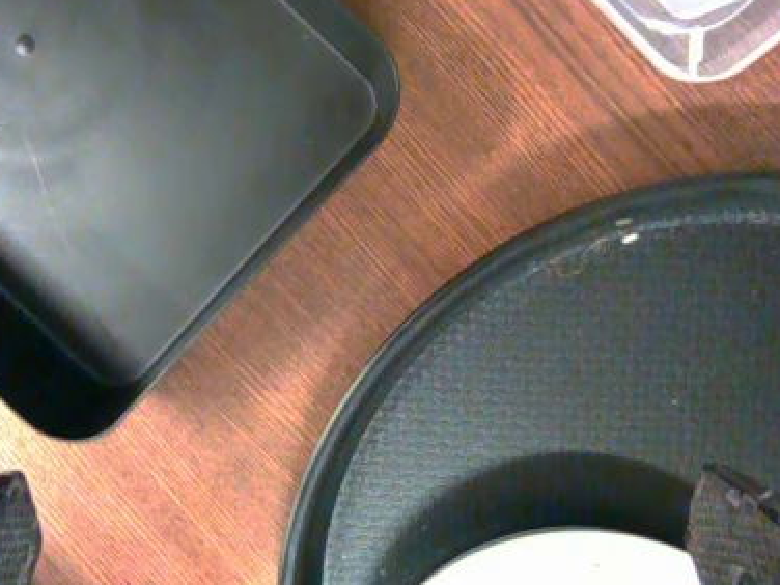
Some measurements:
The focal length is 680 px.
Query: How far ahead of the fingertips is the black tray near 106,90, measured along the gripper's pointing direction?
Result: Approx. 8.0 in.
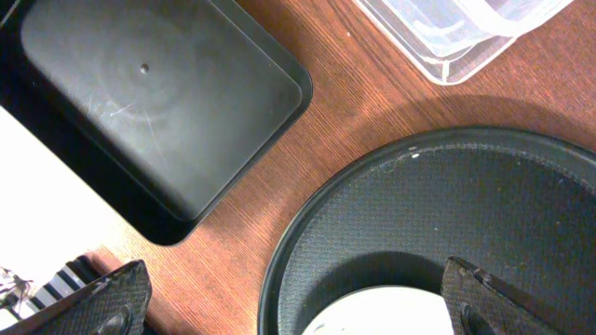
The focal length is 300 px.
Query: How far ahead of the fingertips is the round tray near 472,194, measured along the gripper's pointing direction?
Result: Approx. 6.2 in.
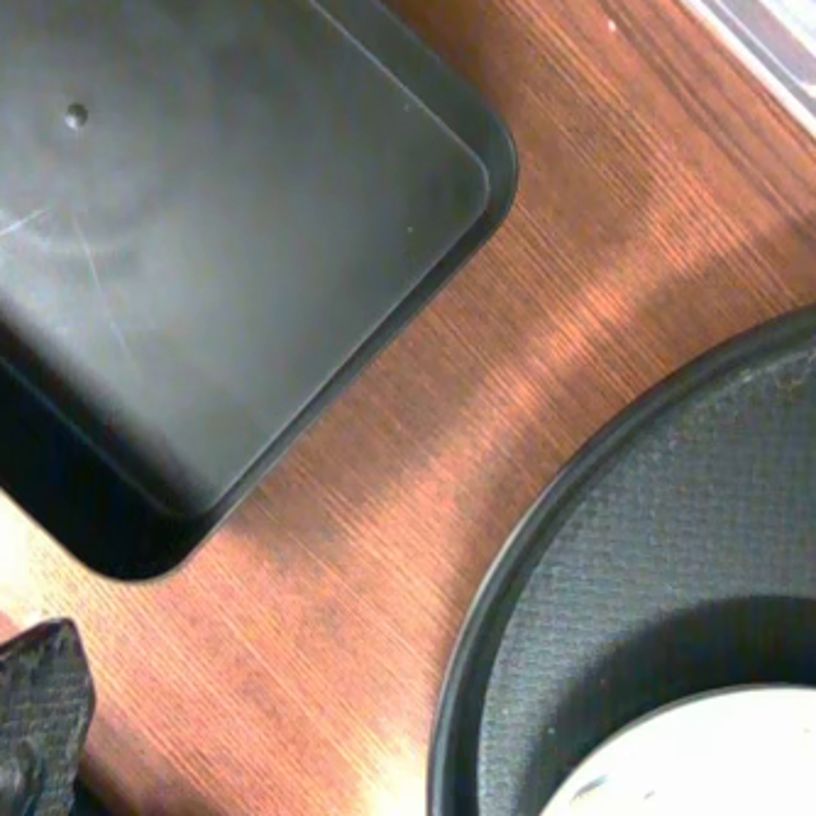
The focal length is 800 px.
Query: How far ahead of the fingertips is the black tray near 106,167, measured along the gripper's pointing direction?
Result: Approx. 8.1 in.
